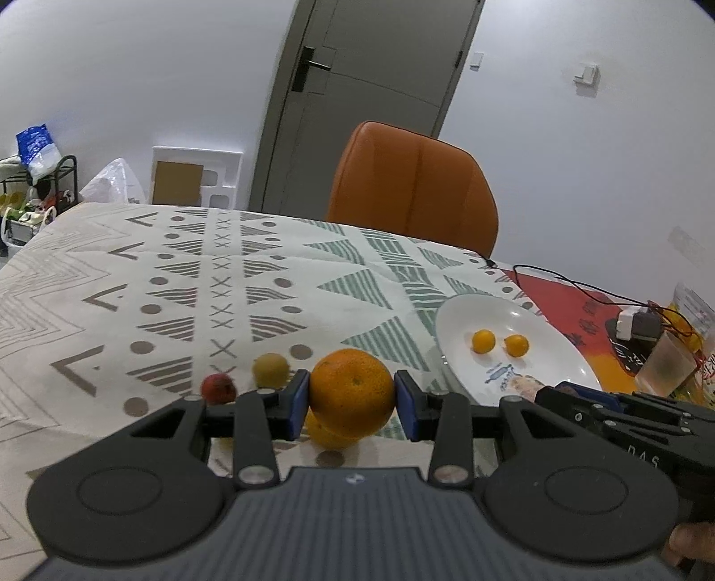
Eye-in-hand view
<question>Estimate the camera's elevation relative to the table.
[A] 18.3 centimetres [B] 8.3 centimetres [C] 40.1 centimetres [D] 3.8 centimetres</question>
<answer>[A]</answer>
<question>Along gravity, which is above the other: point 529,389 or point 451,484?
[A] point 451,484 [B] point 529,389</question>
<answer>[A]</answer>
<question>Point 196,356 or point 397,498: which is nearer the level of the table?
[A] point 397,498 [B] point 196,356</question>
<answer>[B]</answer>
